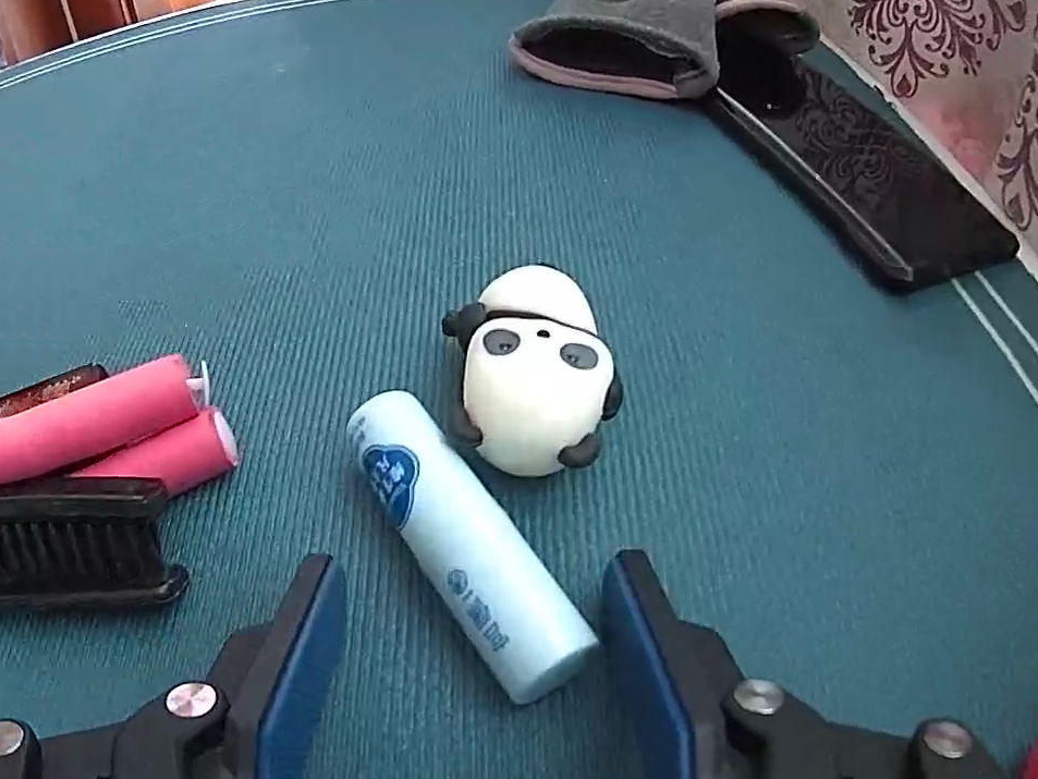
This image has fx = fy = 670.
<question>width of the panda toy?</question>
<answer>Roughly 3.1cm.</answer>
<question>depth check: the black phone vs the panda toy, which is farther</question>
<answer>The black phone.</answer>
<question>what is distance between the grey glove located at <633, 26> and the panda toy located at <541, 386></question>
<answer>Roughly 17.7cm.</answer>
